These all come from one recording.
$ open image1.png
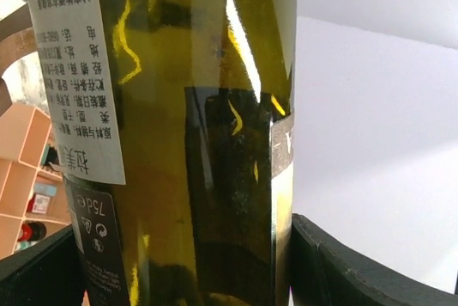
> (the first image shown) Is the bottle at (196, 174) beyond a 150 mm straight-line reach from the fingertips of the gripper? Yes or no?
No.
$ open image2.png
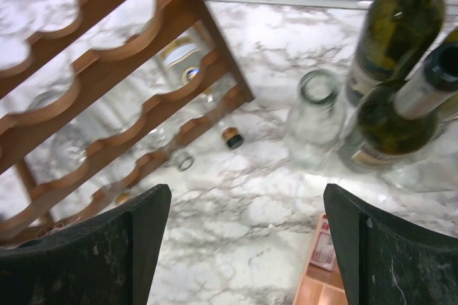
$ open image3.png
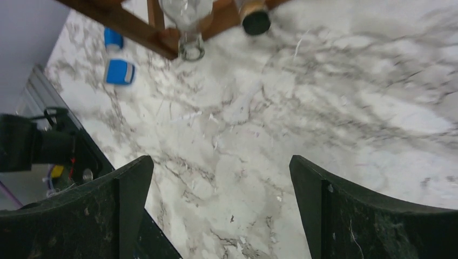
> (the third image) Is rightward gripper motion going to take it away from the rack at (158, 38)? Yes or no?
Yes.
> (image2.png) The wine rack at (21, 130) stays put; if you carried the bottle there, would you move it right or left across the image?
Left.
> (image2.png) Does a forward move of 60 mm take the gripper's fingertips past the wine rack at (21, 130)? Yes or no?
No.
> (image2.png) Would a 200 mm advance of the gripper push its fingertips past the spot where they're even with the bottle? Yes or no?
Yes.
